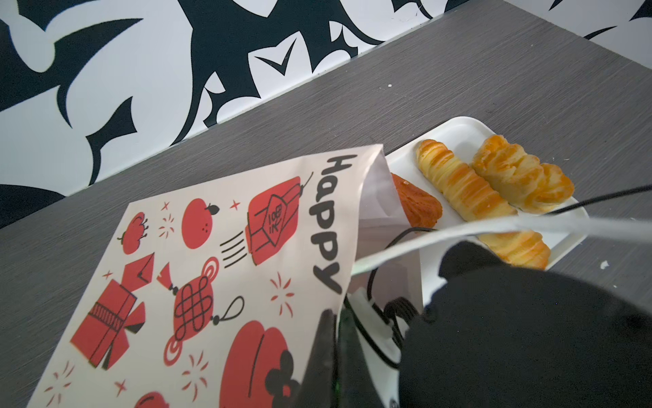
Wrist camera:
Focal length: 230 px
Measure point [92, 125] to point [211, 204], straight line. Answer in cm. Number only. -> 34.2
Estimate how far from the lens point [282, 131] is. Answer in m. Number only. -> 0.406
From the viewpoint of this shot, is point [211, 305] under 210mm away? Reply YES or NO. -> YES
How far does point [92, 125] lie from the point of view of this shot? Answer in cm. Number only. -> 35.5
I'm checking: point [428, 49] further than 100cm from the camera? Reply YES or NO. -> NO
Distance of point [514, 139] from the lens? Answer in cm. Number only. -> 36.1
